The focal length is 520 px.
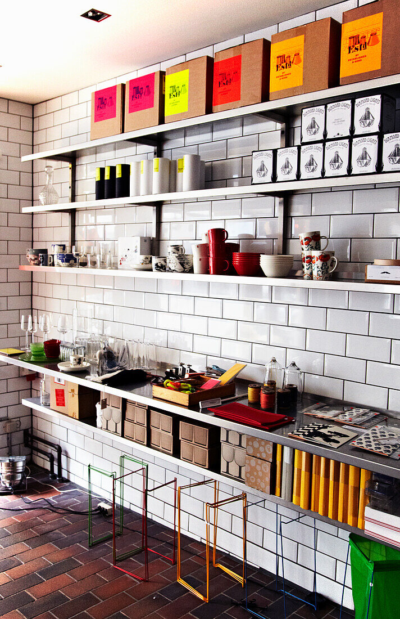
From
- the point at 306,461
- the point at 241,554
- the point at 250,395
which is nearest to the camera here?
the point at 306,461

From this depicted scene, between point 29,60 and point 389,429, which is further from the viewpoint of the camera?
point 29,60

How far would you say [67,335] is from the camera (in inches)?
162

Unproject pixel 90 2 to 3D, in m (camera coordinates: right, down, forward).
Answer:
(-0.52, -1.45, 2.47)

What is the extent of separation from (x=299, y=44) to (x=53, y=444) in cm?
342

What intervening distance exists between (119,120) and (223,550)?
2540 mm

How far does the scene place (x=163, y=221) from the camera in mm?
3262

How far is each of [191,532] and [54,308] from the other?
2.07m

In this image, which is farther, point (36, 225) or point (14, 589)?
point (36, 225)

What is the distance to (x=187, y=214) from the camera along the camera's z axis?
3100 millimetres

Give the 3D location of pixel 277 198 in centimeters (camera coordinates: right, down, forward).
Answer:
(39, -55, 263)

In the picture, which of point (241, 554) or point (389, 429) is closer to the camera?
point (389, 429)

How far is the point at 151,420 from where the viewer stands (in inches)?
108

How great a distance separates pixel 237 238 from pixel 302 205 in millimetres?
435

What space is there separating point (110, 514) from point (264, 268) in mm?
2170

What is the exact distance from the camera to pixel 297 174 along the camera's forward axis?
222cm

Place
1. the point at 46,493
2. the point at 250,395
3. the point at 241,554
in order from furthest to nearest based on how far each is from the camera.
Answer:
the point at 46,493
the point at 241,554
the point at 250,395

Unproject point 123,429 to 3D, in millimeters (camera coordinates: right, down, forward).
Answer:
(-423, 667, 2914)

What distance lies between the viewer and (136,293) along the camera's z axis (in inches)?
137

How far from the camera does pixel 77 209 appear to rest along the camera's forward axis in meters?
3.98

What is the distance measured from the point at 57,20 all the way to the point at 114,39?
35cm

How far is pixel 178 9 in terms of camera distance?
2.52 meters

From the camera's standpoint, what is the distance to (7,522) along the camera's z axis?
344cm
